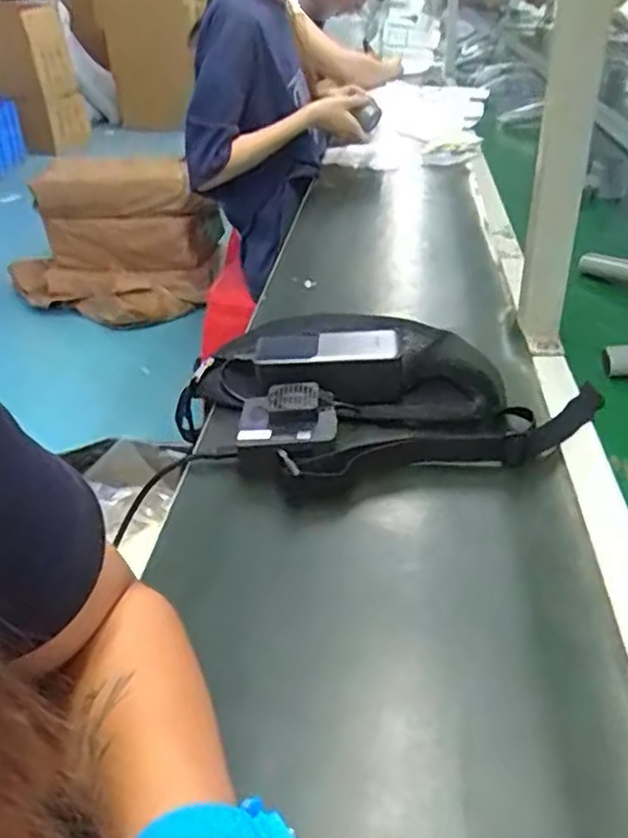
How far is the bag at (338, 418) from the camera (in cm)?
61.1
